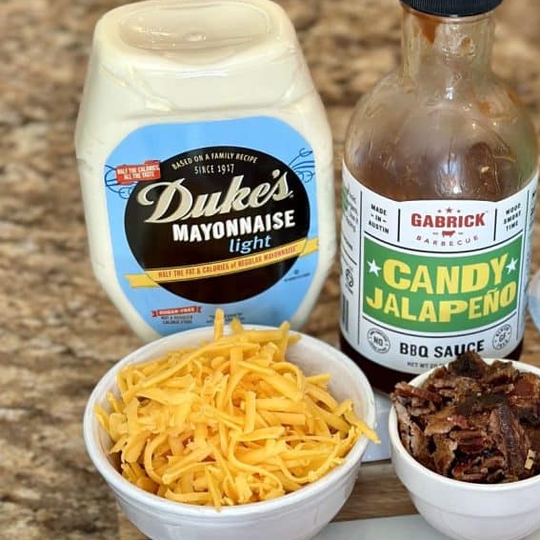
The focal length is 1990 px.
Distance of the white ceramic bowl at pixel (244,520) from the lens, in cm?
Answer: 77.3cm
What's the camera's distance to the surface at (104,216), in cm?
Answer: 81.9cm
camera to the mayonnaise bottle at pixel (204,165) distance pls
Report lengths in cm.
Answer: 81.3cm
I'm checking: the bowl of shredded cheese at pixel (230,439) further than 200cm from the camera? Reply YES or NO.
Answer: NO
